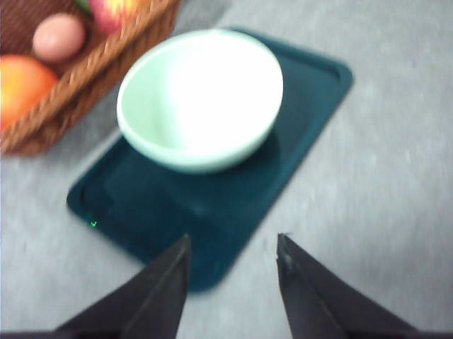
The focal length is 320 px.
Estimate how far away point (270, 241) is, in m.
0.254
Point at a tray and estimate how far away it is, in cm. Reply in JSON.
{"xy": [142, 204], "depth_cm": 27.9}
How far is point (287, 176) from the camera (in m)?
0.272
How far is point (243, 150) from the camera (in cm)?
24.1
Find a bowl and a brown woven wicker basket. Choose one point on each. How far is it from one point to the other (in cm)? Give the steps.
Bowl: at (200, 97), depth ≈ 31.1 cm
Brown woven wicker basket: at (106, 58), depth ≈ 29.8 cm
Gap in the image plane ≈ 9.2 cm
Depth gap = 31.1 − 29.8 = 1.3 cm
Total distance = √(gap in the image plane² + depth gap²) = √(9.2² + 1.3²) = 9.3 cm
